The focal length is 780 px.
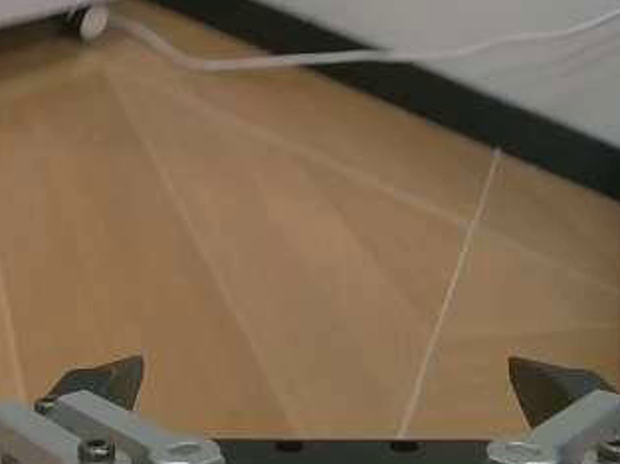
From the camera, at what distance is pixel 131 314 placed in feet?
1.536

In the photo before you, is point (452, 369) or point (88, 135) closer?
point (452, 369)

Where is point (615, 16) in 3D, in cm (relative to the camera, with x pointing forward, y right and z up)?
(82.3, 32.5, 23.0)

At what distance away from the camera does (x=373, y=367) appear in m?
0.499

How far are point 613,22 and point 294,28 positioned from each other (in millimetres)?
364

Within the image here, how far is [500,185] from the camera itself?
0.836 meters

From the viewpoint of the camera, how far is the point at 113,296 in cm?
47.8

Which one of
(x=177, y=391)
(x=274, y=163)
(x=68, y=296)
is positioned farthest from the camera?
(x=274, y=163)

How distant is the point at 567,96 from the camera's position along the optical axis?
2.882 feet

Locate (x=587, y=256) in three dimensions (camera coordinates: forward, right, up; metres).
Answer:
(0.747, 0.263, -0.023)

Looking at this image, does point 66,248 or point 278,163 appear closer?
point 66,248

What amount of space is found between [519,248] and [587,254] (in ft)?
0.273

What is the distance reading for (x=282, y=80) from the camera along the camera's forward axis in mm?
904

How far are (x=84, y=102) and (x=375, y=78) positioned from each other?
378mm

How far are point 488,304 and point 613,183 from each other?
366 millimetres

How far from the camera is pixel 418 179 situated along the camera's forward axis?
779 millimetres

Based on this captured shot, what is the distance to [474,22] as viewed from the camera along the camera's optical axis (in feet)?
2.886

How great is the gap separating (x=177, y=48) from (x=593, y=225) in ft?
1.641

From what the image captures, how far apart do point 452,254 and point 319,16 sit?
0.406 meters

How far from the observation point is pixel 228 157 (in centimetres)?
69.1

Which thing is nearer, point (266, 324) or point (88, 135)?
point (266, 324)

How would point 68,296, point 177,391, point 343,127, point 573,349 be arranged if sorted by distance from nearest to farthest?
point 177,391 < point 68,296 < point 573,349 < point 343,127

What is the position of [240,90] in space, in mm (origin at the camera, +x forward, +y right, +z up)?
(839, -76, 155)
